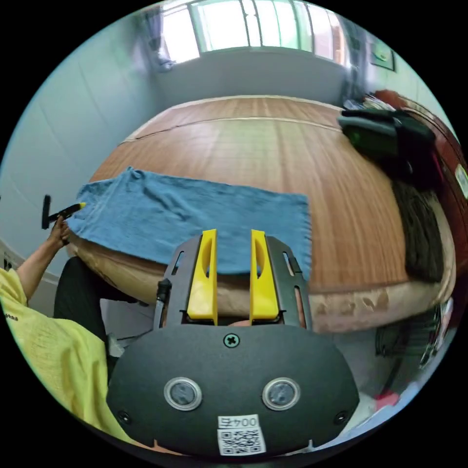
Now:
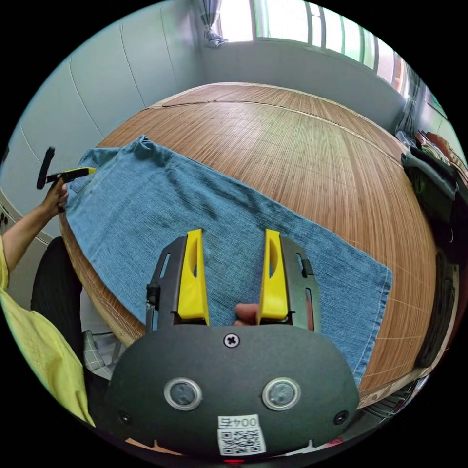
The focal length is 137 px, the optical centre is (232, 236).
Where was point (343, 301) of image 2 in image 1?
[267, 223]
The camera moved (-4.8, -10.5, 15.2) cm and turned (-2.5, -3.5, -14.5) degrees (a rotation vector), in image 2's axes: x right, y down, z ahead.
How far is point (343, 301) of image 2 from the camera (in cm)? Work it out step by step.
Match in image 1: (267, 223)
Lens distortion: too large to triangulate
Depth by eye ≈ 13.4 cm
